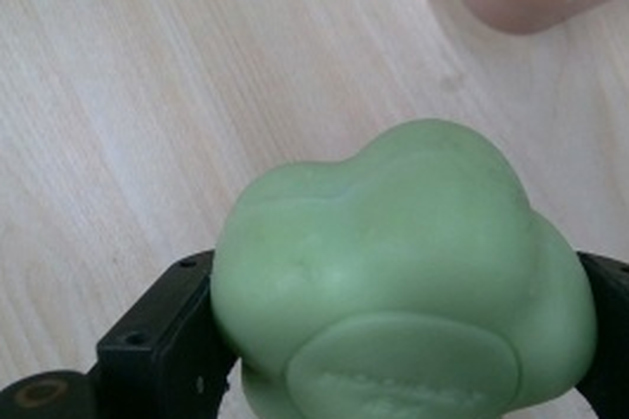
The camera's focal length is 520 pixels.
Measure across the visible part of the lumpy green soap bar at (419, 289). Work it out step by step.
Physical size: about 5.5 cm
Opposite edges: (240, 352), (564, 240)
Size in the image = sqrt((564 - 240)^2 + (352 - 240)^2) = 343 px
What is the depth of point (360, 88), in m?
0.16
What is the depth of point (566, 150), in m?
0.17
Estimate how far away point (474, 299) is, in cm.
6.7
